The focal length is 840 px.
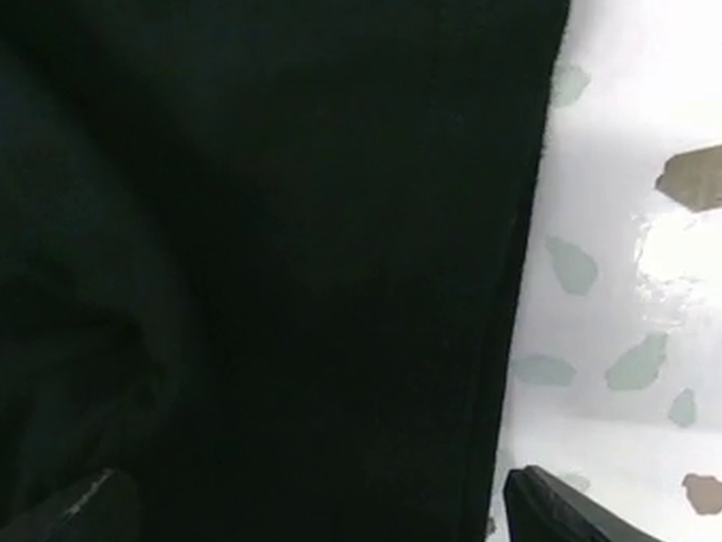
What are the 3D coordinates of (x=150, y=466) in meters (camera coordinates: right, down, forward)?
(-0.042, 0.039, 0.164)

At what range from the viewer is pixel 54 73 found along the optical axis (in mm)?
149

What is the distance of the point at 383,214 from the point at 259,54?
0.034 m

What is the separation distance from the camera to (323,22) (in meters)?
0.140

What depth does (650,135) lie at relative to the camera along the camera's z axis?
142 mm

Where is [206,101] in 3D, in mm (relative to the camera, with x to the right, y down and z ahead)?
(-26, -29, 147)

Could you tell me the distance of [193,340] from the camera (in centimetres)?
16.0

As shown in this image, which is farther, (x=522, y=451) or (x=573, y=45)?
(x=522, y=451)

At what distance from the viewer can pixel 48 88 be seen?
147mm

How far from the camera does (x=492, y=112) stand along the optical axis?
0.467 ft

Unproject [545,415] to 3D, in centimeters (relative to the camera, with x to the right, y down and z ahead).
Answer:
(3.6, 2.8, 16.4)

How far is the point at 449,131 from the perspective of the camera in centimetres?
14.5

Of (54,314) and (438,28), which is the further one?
(54,314)

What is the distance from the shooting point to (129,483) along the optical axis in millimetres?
132

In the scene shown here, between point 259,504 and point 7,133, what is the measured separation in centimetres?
8.7

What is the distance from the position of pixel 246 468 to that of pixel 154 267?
0.047m

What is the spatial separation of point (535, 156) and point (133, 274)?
0.242ft

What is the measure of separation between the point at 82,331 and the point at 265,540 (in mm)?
59

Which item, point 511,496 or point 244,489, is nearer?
point 511,496

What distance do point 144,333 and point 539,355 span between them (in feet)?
0.247

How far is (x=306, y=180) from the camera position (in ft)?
0.494
